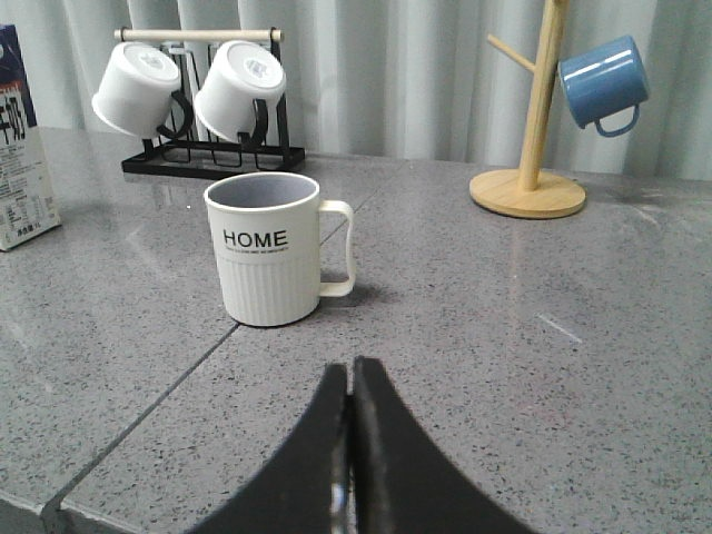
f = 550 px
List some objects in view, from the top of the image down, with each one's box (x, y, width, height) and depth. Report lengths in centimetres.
1. wooden mug tree: [469, 0, 116, 219]; 61.7 cm
2. black mug rack: [115, 28, 190, 152]; 83.9 cm
3. blue mug: [558, 36, 92, 101]; 52.3 cm
4. white mug: [194, 40, 92, 102]; 61.3 cm
5. white mug: [91, 42, 103, 97]; 67.0 cm
6. white mug: [204, 172, 151, 154]; 36.8 cm

